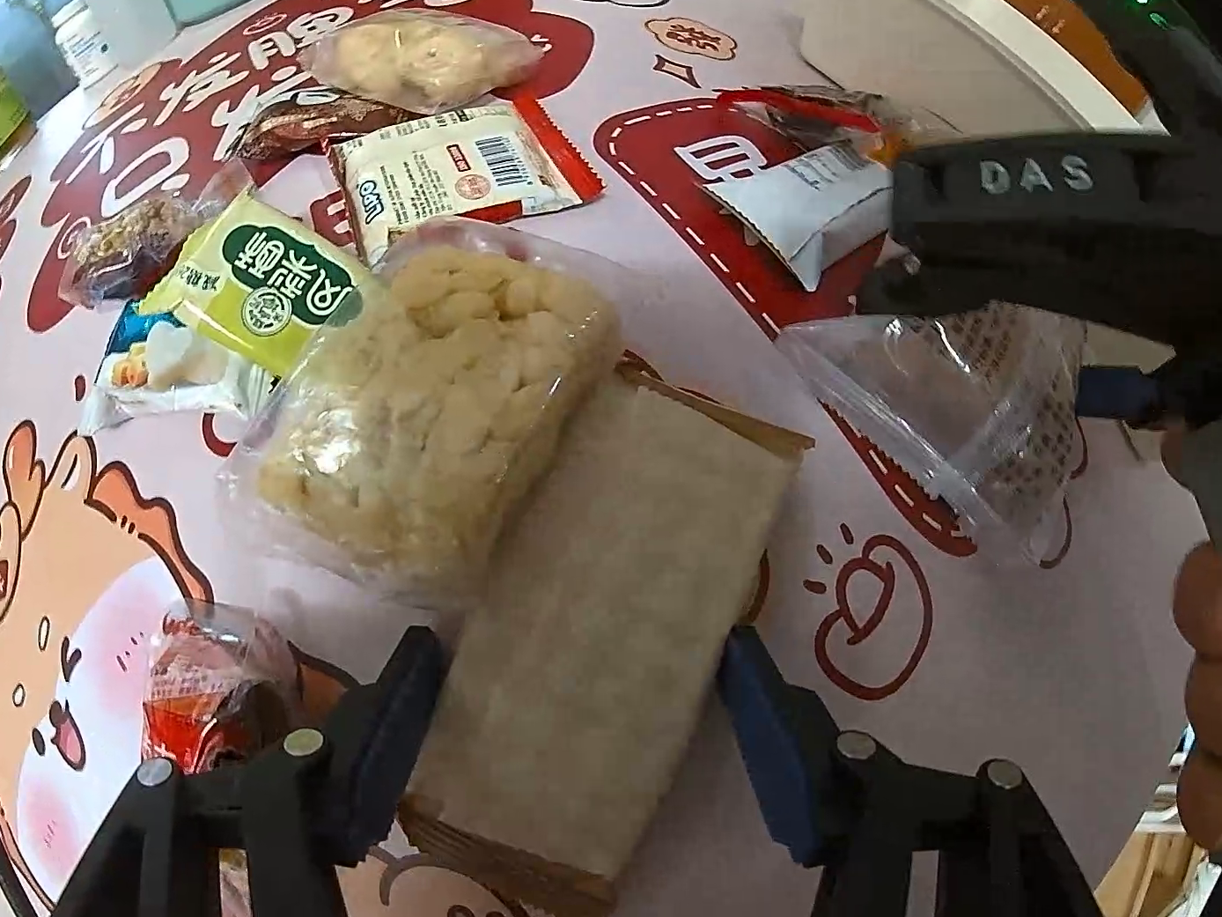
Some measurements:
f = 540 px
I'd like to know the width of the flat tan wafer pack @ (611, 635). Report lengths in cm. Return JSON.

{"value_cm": 5.1}

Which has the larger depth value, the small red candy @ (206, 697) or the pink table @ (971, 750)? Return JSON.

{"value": "pink table"}

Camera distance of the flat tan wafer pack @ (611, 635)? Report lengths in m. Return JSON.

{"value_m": 0.107}

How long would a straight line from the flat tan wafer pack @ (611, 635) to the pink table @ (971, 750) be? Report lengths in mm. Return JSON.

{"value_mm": 125}

